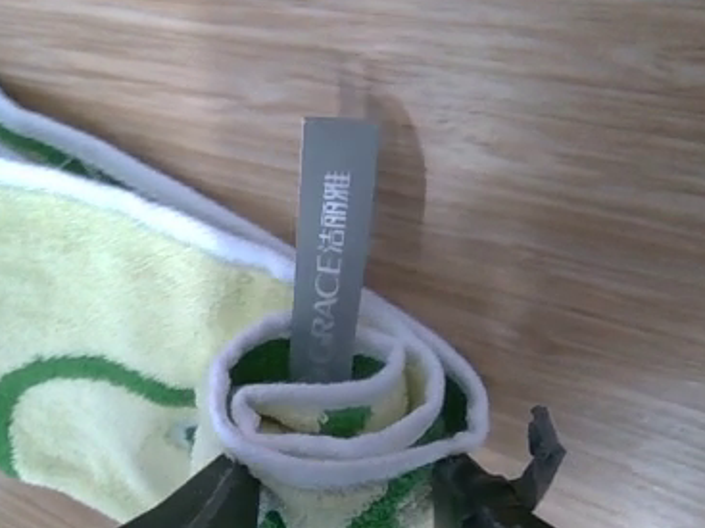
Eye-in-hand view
[request] In gripper-forward terms, how far away is the towel at (72, 313) from the tips? Answer in a sentence.
[reply] The remaining forward travel before the fingers are even with the towel at (72, 313) is 0.044 m.
[request] quick check: the towel at (72, 313) left or right of the tool tip
Answer in a sentence.
[reply] Relative to the end effector, the towel at (72, 313) falls on the left.
[request] How far must the jaws travel forward to reach the level of the grey tag at (340, 144)? Answer in a sentence.
[reply] In the pointing direction, the distance still to close between the jaws and the grey tag at (340, 144) is 0.020 m.
